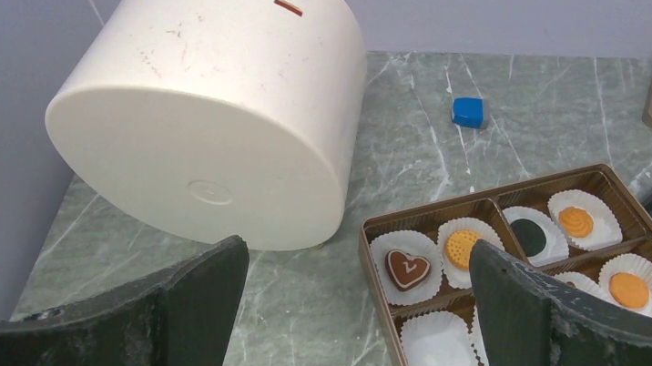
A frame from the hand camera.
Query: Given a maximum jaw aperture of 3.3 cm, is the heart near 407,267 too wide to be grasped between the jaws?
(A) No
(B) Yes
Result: (B) Yes
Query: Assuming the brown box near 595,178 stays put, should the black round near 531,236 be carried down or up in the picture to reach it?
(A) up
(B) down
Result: (A) up
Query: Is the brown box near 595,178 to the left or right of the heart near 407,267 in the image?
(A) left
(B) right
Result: (B) right
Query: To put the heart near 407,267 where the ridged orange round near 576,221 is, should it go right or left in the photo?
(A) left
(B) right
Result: (B) right
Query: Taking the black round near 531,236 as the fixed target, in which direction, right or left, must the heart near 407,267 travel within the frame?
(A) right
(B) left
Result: (A) right
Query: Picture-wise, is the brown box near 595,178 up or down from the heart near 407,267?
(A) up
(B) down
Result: (A) up
